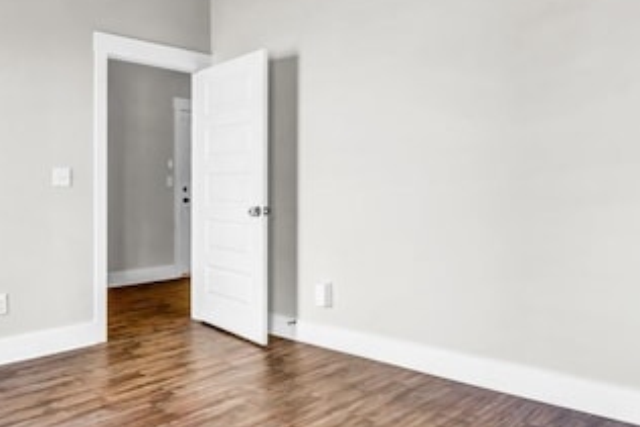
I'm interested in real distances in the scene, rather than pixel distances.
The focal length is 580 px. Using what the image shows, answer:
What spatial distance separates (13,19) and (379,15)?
229 centimetres

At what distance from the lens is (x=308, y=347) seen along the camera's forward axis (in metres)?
4.01

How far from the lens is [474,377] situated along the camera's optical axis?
344 centimetres

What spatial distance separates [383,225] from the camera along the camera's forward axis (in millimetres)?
3734

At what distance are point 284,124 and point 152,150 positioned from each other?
2.62m

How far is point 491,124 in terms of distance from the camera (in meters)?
3.32

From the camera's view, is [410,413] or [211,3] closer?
[410,413]

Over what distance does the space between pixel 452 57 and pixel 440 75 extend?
12 cm

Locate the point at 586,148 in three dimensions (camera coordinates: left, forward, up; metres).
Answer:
(-1.25, 3.06, 0.33)

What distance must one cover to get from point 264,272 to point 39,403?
165 centimetres

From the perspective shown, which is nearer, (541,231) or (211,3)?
(541,231)

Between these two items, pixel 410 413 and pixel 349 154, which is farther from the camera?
pixel 349 154

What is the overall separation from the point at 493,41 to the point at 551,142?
2.07 ft

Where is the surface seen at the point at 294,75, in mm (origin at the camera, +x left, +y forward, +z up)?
(200, 4102, 989)

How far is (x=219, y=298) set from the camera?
14.2ft

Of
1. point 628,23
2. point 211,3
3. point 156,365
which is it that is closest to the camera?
point 628,23

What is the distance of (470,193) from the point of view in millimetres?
3400

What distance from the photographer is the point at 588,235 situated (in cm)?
308

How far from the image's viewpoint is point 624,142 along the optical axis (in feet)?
9.73

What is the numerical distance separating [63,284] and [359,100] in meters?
2.27

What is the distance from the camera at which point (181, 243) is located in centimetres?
664

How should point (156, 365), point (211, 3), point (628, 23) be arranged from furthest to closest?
point (211, 3) → point (156, 365) → point (628, 23)

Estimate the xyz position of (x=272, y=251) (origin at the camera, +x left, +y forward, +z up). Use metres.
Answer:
(0.38, 4.30, -0.28)
